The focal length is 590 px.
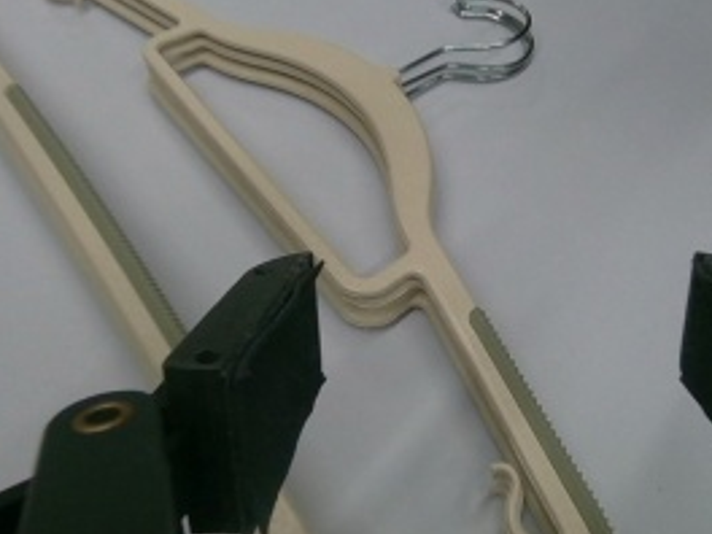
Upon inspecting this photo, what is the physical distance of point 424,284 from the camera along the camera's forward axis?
0.19 metres

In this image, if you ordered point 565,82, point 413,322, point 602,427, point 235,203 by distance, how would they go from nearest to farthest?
1. point 602,427
2. point 413,322
3. point 235,203
4. point 565,82

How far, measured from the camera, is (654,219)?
207 millimetres

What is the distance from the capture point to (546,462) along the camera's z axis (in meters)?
0.16

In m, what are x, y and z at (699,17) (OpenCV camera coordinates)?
(0.170, -0.124, 0.266)

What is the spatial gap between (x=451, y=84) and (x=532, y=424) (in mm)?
151

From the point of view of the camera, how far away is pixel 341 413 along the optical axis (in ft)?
0.59

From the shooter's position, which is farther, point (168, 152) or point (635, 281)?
point (168, 152)

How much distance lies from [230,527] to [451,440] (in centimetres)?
10.9

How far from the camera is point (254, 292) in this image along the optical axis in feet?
0.29

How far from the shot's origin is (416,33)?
0.887 feet

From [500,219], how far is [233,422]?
16.1cm

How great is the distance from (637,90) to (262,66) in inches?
6.43

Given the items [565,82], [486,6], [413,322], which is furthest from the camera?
[486,6]

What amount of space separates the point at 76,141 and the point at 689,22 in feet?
0.92

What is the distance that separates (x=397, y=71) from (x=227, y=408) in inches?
7.84

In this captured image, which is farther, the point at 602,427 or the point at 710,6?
the point at 710,6

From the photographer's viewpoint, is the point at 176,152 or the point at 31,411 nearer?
the point at 31,411

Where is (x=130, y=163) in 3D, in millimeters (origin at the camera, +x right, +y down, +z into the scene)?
(-85, -40, 237)

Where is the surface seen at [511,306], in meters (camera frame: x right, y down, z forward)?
(0.053, 0.013, 0.193)

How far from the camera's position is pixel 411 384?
7.18 inches

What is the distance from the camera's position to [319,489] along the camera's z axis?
16.9cm

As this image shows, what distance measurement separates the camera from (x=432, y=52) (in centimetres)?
26.2
